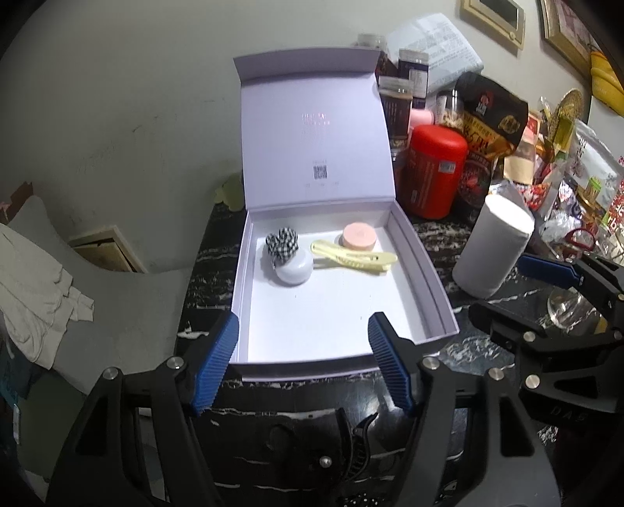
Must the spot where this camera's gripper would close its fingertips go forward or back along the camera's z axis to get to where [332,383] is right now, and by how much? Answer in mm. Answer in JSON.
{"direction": "forward", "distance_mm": 92}

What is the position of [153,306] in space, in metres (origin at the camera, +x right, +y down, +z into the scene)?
(-0.459, 0.172, 0.614)

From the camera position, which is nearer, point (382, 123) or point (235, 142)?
point (382, 123)

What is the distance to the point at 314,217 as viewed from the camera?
35.4 centimetres

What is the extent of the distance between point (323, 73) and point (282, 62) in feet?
0.23

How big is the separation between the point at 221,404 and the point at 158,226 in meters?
0.61

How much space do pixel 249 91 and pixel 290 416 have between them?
0.44 m

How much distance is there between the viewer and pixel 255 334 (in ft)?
0.86

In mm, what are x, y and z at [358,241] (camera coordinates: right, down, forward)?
(75, -12, 327)

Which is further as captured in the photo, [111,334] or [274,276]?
[111,334]

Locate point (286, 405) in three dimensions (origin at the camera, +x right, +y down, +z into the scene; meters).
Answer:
(-0.018, 0.158, 0.207)

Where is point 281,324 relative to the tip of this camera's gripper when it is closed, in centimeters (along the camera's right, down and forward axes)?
(-2.7, 5.2, 14.2)

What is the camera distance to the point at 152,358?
19.59 inches

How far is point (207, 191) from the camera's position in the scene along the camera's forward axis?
1.886 ft

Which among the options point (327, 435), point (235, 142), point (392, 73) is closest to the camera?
point (327, 435)

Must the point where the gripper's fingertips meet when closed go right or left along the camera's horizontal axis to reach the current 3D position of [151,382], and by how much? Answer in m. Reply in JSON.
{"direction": "left", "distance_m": 0.050}

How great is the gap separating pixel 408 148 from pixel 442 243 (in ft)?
0.56

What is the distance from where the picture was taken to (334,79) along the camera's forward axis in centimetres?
31.3

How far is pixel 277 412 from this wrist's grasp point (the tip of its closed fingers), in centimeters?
15.1

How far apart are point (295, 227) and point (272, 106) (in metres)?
0.19

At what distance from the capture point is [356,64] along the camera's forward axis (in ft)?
0.96

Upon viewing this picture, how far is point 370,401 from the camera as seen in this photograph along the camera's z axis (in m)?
0.20

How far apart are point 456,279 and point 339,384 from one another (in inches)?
8.55

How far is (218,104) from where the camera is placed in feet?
1.39

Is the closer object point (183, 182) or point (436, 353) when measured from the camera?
point (436, 353)

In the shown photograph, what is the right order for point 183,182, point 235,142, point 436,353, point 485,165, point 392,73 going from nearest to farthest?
point 436,353, point 485,165, point 392,73, point 235,142, point 183,182

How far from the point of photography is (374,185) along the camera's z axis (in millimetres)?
335
